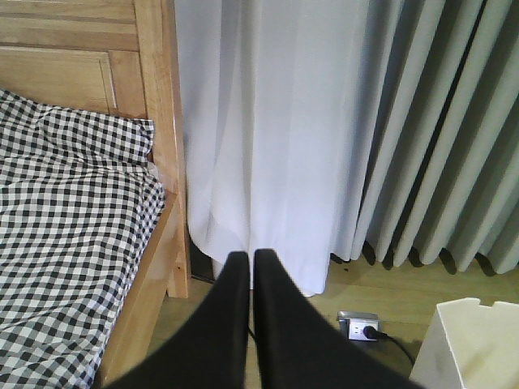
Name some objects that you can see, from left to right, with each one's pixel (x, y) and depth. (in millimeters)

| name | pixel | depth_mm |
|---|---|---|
| black white checkered bedding | [81, 204] | 746 |
| wooden bed frame | [112, 57] | 841 |
| white sheer curtain | [315, 129] | 991 |

